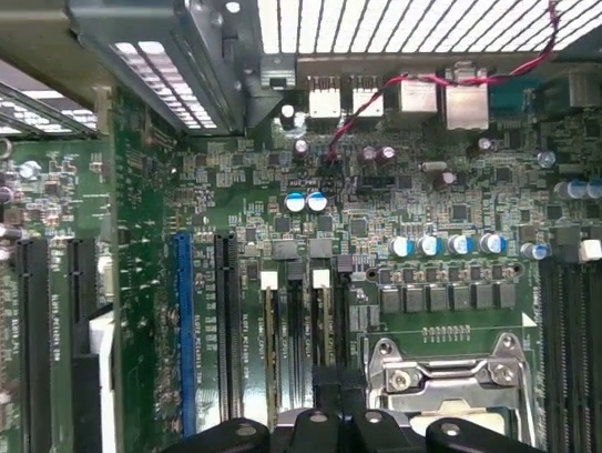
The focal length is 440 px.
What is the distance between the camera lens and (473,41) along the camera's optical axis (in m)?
0.150

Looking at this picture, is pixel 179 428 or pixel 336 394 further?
pixel 179 428

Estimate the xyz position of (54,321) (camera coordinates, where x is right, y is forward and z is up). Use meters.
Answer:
(-0.106, 0.191, -0.041)

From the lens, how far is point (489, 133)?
0.649 feet

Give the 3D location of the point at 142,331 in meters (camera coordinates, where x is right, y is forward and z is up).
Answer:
(-0.050, 0.139, -0.033)

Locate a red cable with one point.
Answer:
(475, 81)

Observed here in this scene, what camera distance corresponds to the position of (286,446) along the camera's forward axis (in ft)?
0.339

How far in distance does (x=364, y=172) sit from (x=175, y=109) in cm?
8.6

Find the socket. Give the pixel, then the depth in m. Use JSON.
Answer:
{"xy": [455, 372], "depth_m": 0.192}

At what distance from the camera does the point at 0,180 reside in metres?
0.190

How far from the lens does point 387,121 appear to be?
185 millimetres

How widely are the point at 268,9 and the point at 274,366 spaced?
14.0 cm

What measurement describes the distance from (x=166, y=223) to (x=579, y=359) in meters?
0.188

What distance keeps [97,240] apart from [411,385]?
15.1 cm

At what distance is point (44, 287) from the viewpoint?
0.189 metres

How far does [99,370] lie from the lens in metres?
0.122

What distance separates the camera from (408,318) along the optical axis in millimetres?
195

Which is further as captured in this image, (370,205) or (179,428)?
(370,205)
